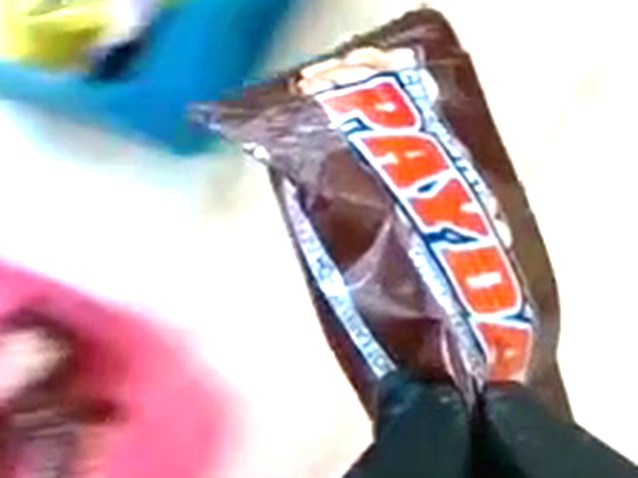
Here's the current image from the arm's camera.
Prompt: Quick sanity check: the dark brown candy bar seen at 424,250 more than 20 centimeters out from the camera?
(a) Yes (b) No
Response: b

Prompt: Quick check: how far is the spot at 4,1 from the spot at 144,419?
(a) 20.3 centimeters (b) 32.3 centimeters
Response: a

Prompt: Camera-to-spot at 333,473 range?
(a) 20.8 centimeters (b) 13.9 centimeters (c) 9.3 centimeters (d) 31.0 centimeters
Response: d

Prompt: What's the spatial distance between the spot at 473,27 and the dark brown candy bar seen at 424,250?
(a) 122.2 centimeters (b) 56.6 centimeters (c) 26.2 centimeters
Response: c

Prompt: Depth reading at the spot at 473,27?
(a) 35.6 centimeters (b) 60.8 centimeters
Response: a

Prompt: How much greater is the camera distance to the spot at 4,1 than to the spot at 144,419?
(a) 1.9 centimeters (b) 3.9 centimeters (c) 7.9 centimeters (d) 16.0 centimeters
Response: c

